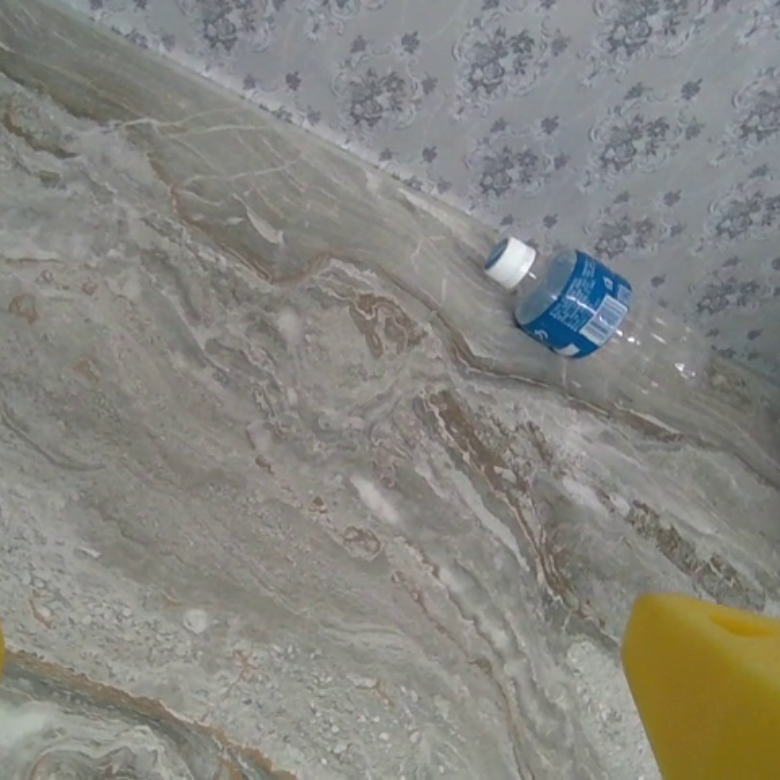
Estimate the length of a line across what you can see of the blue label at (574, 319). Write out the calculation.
True size ≈ 6.2 cm
Edges: (551, 348), (612, 272)
Size in pixels = √((612 − 551)² + (348 − 272)²) = 97 px
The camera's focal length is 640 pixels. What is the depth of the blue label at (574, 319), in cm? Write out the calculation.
Distance from the camera = focal length × true size / size in pixels = 640 × 6.2 / 97 = 40.9 cm
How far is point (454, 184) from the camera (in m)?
0.50
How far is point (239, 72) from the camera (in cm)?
45.9
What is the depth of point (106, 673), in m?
0.25
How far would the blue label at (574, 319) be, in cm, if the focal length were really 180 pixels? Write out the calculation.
Distance from the camera = focal length × true size / size in pixels = 180 × 6.2 / 97 = 11.5 cm
